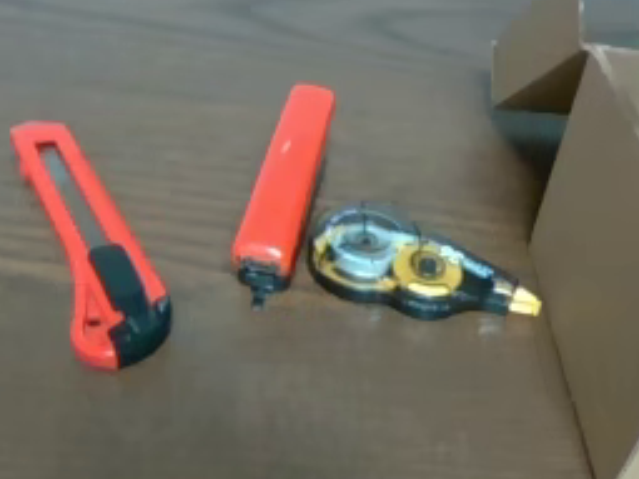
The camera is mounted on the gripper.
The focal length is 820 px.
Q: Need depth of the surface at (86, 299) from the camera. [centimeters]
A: 30.1 centimeters.
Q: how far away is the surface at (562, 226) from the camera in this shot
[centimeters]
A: 32.2 centimeters.
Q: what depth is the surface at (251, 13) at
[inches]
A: 20.1 inches.
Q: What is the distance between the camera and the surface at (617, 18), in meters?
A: 0.563 meters.
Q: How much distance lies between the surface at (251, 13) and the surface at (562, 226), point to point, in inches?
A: 10.5 inches.
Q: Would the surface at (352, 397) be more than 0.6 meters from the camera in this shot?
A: No.
